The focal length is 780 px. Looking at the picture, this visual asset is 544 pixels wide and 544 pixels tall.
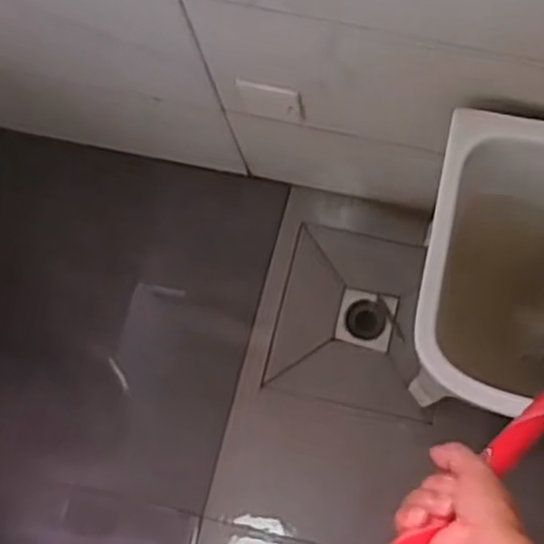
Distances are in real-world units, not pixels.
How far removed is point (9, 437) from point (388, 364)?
627 mm

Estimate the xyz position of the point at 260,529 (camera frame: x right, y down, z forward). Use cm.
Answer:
(-1.4, 40.2, 123.8)

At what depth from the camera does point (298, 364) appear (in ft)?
4.313

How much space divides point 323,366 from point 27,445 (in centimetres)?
49.4

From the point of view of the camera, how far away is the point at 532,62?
2.703ft

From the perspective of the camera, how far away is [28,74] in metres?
1.278

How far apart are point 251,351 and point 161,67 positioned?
48.5 centimetres

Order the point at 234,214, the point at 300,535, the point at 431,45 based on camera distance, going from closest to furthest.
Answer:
the point at 431,45 < the point at 300,535 < the point at 234,214

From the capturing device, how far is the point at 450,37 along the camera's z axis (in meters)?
0.837

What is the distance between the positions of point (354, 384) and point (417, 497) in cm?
70.2

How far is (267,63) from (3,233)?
25.59 inches

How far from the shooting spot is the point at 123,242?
1.403 m

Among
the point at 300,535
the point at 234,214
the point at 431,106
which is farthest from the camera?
the point at 234,214

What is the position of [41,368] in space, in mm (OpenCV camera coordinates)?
(-381, 160, 1366)

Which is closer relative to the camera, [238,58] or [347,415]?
[238,58]

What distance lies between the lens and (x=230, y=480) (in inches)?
50.18

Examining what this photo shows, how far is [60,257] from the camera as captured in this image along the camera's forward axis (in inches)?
55.02

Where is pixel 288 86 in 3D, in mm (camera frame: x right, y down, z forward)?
(23, -249, 1038)

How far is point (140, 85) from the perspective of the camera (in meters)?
1.187

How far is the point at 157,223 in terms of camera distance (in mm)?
1404

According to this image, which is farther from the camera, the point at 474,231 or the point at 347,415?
the point at 347,415

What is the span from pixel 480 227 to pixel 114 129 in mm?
672

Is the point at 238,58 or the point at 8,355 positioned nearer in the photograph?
the point at 238,58
